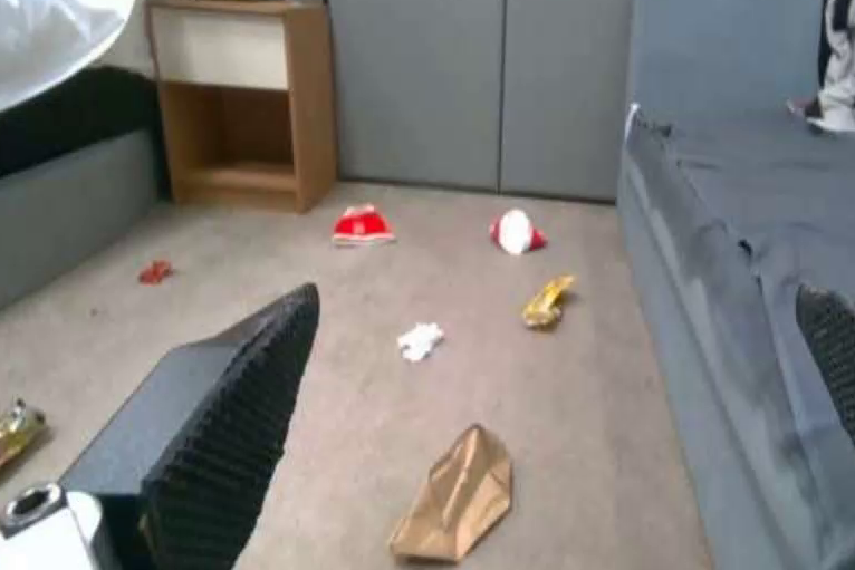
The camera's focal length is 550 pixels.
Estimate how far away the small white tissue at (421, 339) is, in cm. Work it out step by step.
Actual size ≈ 8.8 cm
Edges: (402, 354), (439, 327)
Size in pixels = √((439 - 402)² + (354 - 327)²) = 46 px
Depth = focal length × actual size / size in pixels = 550 × 8.8 / 46 = 105.2 cm
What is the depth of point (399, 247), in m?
1.453
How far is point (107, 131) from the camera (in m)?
1.315
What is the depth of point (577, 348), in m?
1.088
